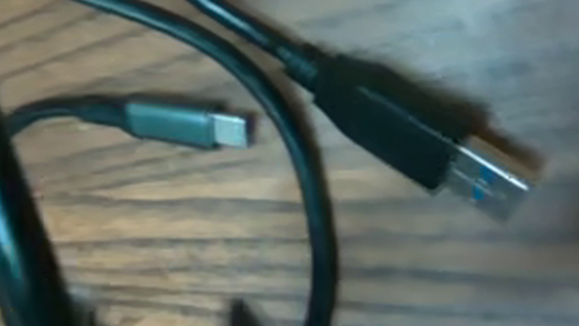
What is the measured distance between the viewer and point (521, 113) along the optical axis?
0.131 m

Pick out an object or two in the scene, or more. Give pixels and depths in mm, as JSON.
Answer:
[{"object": "plug", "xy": [438, 146], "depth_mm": 127}]

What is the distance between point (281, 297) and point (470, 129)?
0.054 m

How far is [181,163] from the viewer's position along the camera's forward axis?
0.514 ft

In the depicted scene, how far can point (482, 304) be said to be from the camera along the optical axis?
139 millimetres

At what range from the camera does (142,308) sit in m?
0.166

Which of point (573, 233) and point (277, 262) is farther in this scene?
point (277, 262)

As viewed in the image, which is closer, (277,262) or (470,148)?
(470,148)

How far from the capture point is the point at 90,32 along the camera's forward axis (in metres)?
0.160

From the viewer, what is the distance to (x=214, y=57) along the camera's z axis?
0.477 ft

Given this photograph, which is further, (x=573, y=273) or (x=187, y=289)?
(x=187, y=289)

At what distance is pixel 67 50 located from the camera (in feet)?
0.535

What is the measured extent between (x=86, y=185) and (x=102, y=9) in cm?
4.5

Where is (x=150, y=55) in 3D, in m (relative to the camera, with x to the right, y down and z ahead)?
(-0.033, -0.025, 0.155)

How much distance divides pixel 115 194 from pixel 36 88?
36 millimetres

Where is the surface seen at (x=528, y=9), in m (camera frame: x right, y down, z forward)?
(0.042, -0.028, 0.127)

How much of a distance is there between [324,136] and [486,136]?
3.1 centimetres

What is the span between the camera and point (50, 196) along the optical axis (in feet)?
0.563
